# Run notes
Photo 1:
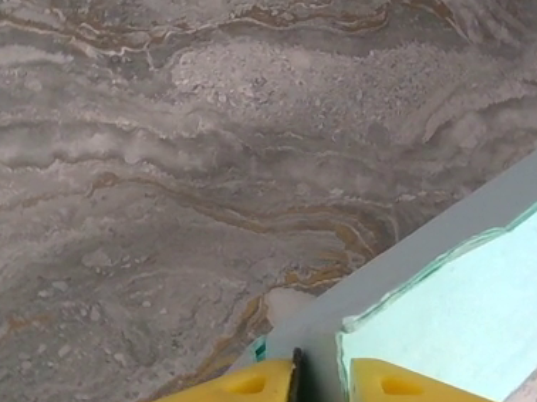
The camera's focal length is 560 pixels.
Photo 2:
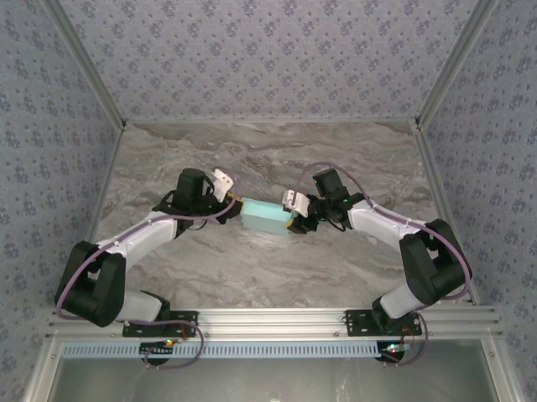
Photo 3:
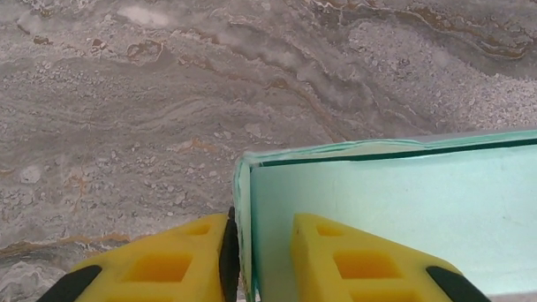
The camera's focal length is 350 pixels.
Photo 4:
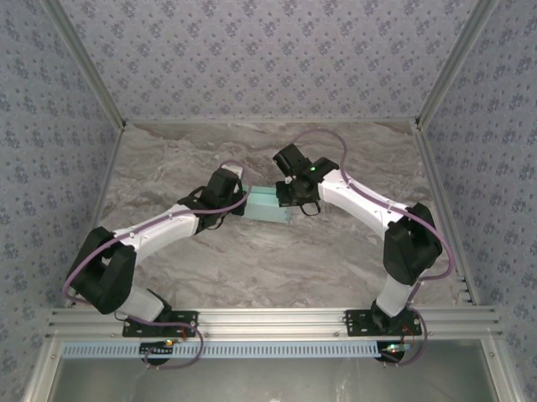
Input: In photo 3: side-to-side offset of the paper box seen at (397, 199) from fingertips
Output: Right: 1.5 inches
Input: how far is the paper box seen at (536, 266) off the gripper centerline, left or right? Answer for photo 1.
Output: Right: 2.0 inches
